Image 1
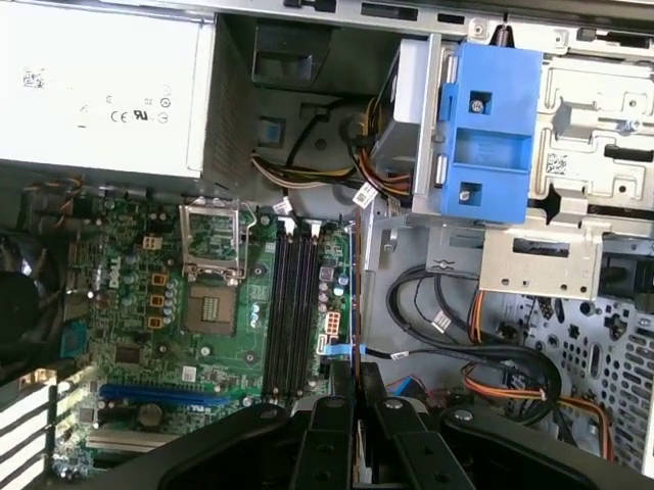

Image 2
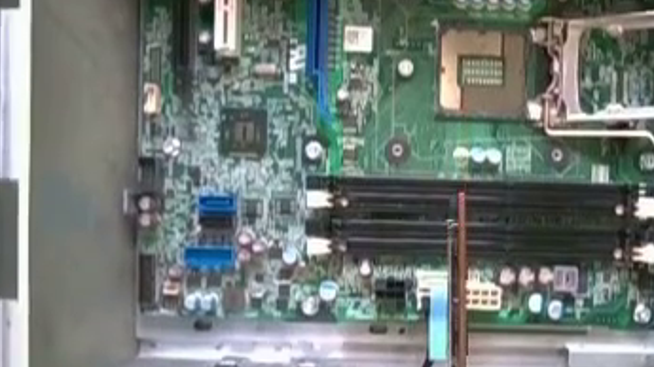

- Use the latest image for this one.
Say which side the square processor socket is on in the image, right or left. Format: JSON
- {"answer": "right"}
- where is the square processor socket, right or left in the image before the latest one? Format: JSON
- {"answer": "left"}
